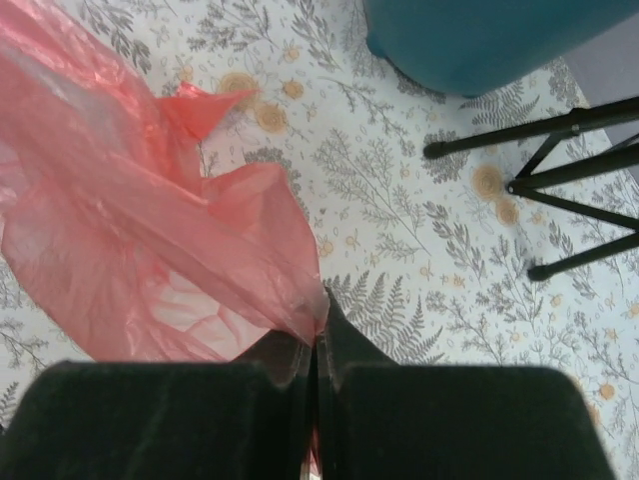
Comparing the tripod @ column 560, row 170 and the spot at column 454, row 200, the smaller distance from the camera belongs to the tripod @ column 560, row 170.
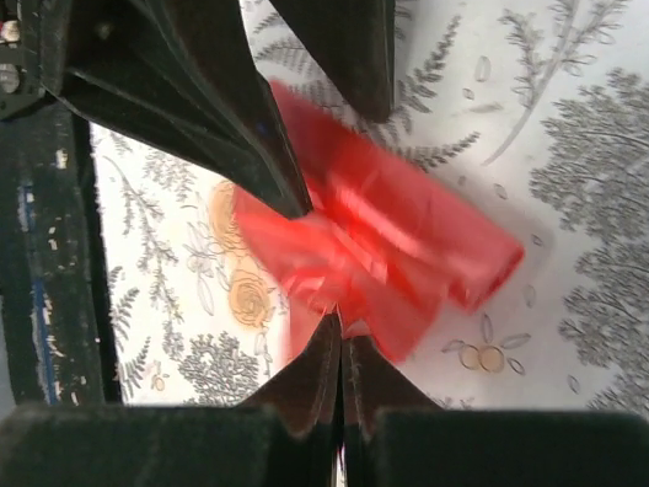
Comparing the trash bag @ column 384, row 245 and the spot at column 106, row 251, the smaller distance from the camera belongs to the trash bag @ column 384, row 245.
